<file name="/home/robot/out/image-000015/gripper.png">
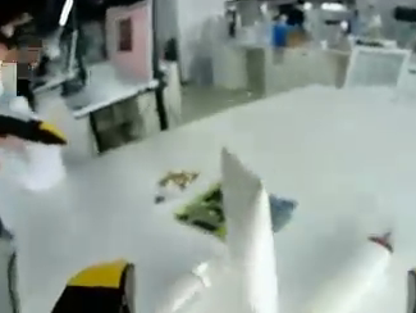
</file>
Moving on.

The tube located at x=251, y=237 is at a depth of 17.5 centimetres.
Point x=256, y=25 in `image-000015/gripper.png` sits 311.9 centimetres from the camera.
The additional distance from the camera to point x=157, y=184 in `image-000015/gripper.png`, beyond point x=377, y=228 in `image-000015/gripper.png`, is 20.5 centimetres.
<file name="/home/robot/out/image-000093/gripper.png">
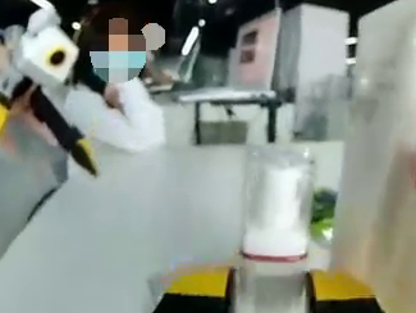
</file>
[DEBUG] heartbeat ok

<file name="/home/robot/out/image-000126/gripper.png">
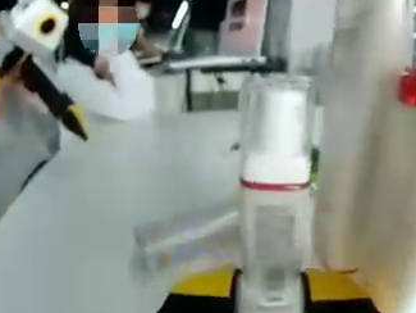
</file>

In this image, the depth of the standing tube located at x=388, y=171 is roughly 7.1 centimetres.
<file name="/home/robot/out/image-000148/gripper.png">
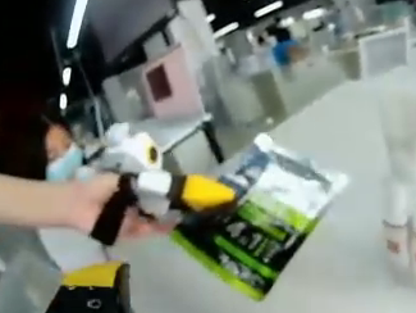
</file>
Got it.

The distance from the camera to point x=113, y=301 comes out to 8.5 centimetres.
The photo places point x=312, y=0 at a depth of 415.2 centimetres.
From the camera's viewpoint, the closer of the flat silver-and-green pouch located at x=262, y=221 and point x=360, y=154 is the flat silver-and-green pouch located at x=262, y=221.
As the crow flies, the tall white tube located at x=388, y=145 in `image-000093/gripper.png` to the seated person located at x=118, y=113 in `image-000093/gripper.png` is 65.1 centimetres.
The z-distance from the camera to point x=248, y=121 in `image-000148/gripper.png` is 392.1 centimetres.
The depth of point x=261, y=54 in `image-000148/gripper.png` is 320.5 centimetres.
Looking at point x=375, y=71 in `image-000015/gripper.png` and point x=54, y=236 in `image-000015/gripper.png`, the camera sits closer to point x=54, y=236 in `image-000015/gripper.png`.
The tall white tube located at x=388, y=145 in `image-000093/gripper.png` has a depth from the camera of 8.1 centimetres.
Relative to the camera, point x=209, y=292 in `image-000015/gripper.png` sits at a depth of 28.8 centimetres.
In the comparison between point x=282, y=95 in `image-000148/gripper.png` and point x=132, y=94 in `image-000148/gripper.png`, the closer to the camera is point x=282, y=95 in `image-000148/gripper.png`.
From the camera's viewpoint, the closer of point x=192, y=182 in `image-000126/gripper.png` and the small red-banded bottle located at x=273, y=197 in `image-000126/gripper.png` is the small red-banded bottle located at x=273, y=197 in `image-000126/gripper.png`.
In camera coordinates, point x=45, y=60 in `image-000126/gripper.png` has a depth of 30.3 centimetres.
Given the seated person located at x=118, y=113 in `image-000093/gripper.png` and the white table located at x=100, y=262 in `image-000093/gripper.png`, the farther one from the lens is the seated person.
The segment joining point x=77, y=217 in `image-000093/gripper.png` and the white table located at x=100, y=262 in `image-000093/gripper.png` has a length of 10.4 centimetres.
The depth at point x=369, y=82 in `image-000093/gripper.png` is 9.5 centimetres.
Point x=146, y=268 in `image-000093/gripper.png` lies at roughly 21.5 centimetres from the camera.
